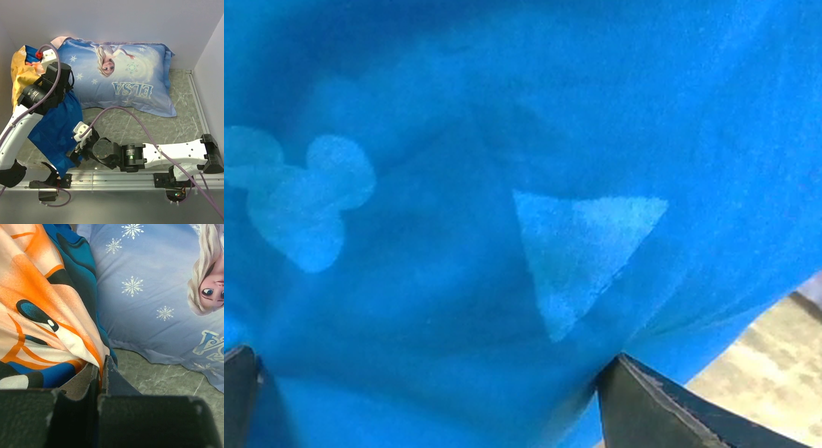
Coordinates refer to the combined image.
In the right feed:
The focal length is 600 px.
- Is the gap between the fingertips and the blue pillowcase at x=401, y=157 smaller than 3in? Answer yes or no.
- Yes.
